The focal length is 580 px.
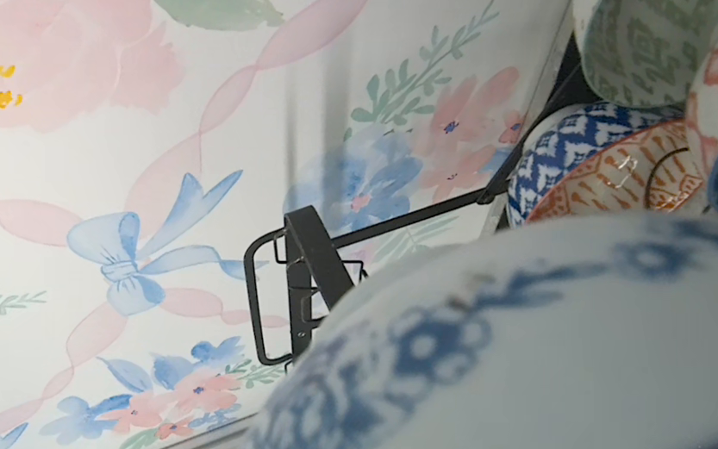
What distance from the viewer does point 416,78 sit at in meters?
0.477

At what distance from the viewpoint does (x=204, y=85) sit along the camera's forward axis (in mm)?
388

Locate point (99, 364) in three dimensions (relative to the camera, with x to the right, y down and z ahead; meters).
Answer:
(-0.277, 0.140, 0.571)

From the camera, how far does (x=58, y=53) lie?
1.054ft

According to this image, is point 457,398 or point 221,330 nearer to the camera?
point 457,398

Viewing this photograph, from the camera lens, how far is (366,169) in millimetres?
533

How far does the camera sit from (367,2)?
40.3 centimetres

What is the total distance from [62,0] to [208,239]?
0.805 ft

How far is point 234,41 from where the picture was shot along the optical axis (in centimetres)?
37.5

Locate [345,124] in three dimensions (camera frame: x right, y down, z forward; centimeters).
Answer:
(-1.7, -7.6, 47.9)

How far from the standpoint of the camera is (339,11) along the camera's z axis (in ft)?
1.307

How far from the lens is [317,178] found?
0.512 metres

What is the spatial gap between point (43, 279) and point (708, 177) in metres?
0.443

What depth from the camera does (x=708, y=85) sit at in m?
0.251

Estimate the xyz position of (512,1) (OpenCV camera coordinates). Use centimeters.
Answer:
(10.4, -15.3, 46.4)

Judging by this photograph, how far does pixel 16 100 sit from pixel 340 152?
0.856 ft

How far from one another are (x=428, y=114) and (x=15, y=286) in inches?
14.83

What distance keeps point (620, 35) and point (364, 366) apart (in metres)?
0.319

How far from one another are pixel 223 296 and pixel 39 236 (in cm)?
20.9
